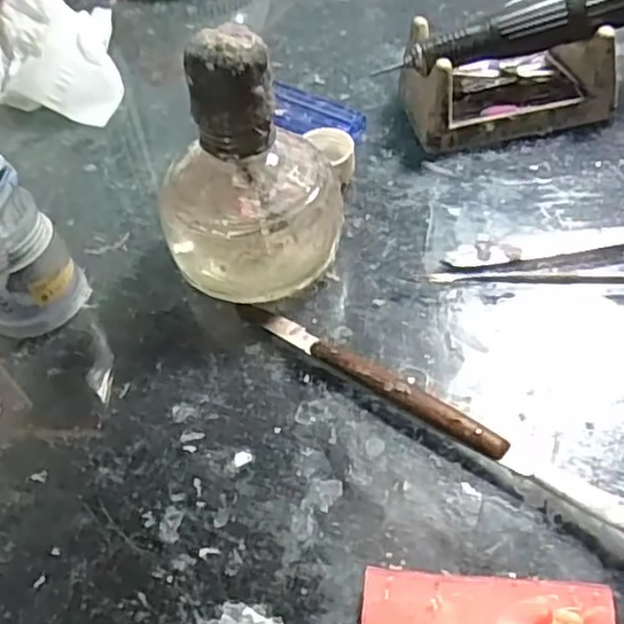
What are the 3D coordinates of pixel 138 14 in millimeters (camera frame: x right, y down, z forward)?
(-115, -197, 489)

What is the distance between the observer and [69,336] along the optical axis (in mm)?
314

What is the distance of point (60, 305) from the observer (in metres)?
0.312

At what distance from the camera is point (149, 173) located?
380 millimetres

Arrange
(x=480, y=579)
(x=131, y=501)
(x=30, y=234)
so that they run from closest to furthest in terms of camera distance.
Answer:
(x=480, y=579) < (x=131, y=501) < (x=30, y=234)

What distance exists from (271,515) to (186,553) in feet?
0.102

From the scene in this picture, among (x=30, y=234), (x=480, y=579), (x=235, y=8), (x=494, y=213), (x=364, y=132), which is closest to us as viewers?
(x=480, y=579)

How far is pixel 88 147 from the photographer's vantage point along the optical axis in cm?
39.9

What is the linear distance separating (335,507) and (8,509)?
0.119 metres

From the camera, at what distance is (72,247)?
348 mm

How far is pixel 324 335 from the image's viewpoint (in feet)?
0.984

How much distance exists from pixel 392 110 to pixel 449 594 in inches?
10.26

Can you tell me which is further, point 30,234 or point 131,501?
point 30,234

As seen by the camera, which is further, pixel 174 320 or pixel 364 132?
pixel 364 132

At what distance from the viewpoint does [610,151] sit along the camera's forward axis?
1.165 feet

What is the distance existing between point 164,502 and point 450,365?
12.0cm

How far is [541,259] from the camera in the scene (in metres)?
0.310

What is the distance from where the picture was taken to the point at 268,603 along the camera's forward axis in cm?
23.2

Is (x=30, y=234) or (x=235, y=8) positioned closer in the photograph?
(x=30, y=234)

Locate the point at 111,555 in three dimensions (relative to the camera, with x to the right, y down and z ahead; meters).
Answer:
(-0.069, 0.084, 0.248)

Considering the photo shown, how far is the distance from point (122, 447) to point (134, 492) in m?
0.021

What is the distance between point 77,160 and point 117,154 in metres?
0.022

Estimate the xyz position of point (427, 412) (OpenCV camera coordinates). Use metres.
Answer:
(0.042, 0.037, 0.261)
